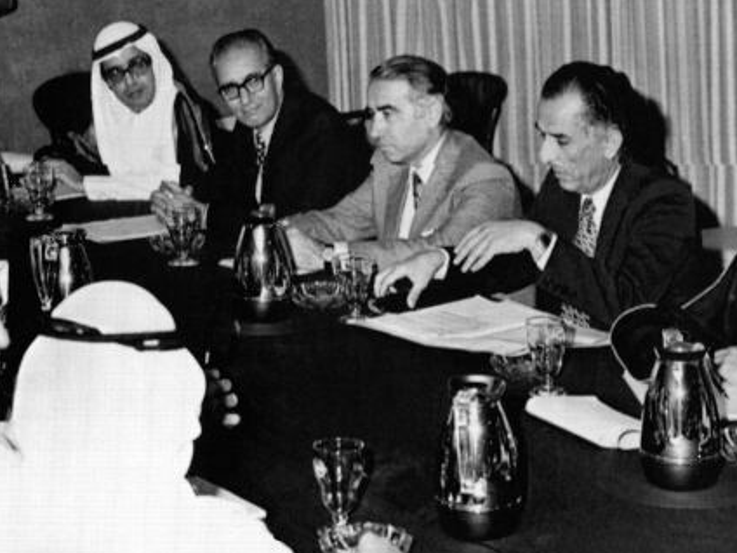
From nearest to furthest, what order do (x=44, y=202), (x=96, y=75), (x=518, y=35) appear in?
(x=44, y=202)
(x=96, y=75)
(x=518, y=35)

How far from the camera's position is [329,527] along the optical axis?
2387 millimetres

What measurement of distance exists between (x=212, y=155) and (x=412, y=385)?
309 centimetres

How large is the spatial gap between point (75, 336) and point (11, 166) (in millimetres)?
3888

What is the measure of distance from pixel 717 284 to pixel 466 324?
0.61m

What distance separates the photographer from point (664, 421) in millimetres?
2522

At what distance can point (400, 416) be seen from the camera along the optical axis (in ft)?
9.65

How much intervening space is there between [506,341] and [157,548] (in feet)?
5.04

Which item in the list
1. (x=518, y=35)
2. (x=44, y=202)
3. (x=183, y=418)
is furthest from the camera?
(x=518, y=35)

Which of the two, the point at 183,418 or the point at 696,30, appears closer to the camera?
the point at 183,418

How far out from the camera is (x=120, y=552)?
192 centimetres

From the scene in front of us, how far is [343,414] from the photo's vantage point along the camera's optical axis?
116 inches

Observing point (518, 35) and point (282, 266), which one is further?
point (518, 35)

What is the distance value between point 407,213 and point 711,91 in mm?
2243

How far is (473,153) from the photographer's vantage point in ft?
14.8

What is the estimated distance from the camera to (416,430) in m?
2.87

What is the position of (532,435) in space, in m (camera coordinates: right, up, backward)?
(0.29, -0.28, -2.81)

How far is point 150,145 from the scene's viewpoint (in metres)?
5.77

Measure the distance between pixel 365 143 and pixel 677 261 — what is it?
5.11 feet

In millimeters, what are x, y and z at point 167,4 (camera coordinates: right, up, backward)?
(-1014, 1375, -8031)

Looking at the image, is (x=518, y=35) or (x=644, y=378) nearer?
(x=644, y=378)

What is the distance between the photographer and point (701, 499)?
8.18 ft

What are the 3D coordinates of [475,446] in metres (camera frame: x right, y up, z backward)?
(0.16, -0.25, -2.38)
